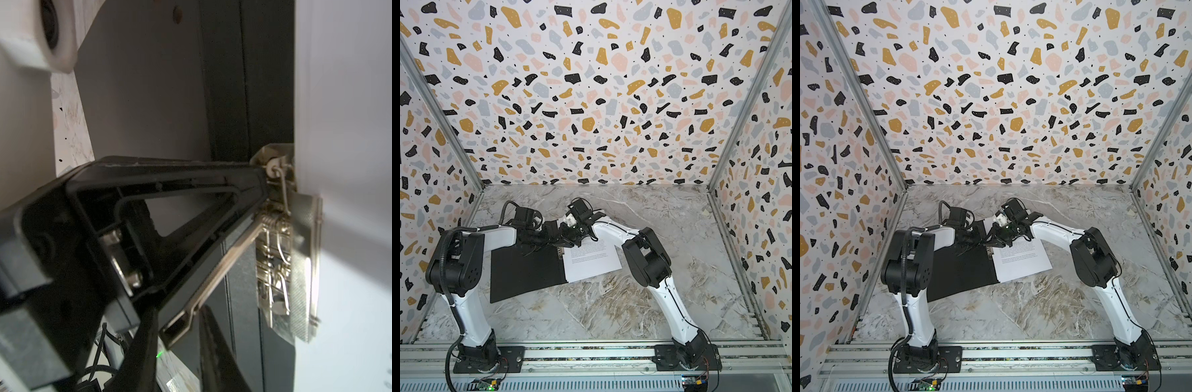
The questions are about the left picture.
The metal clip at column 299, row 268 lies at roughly four inches from the camera.
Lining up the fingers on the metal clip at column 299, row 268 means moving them two inches to the right and zero inches up.
